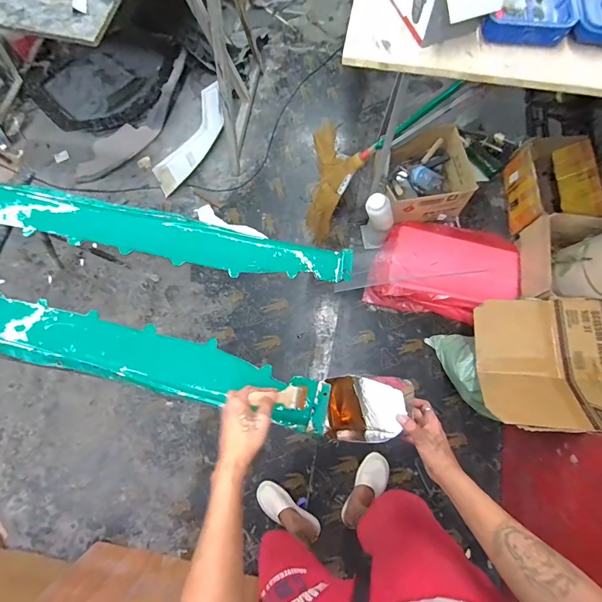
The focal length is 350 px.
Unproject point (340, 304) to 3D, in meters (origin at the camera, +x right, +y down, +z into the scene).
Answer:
(0.171, 0.017, 1.524)

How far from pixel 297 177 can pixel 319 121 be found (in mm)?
380

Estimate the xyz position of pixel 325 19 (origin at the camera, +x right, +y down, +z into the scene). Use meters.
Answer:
(0.143, -1.632, 2.019)

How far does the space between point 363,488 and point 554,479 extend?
59.2 centimetres

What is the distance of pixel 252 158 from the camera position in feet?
5.742

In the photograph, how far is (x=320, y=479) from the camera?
4.416 ft

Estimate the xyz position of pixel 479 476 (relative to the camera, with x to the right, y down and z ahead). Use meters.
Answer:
(0.695, 0.684, 1.356)

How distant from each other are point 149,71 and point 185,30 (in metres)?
0.287

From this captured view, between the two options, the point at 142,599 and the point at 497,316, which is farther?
the point at 497,316

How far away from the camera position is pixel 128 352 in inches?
27.79

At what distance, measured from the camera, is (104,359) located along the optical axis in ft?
2.290

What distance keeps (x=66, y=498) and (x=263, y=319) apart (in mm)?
1026

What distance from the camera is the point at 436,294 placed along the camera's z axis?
148.0cm

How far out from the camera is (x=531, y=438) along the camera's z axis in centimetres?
118.1

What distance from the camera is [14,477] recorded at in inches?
53.34

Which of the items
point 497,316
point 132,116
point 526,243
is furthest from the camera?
point 132,116

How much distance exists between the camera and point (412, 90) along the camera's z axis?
1.866 m

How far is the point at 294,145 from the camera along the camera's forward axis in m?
1.788

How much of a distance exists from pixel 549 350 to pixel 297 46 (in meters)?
1.998

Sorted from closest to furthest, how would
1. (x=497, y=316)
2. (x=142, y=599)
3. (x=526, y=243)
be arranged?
1. (x=142, y=599)
2. (x=497, y=316)
3. (x=526, y=243)

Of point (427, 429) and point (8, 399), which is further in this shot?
point (8, 399)

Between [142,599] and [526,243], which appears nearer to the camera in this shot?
[142,599]

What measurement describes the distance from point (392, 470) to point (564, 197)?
1.408m
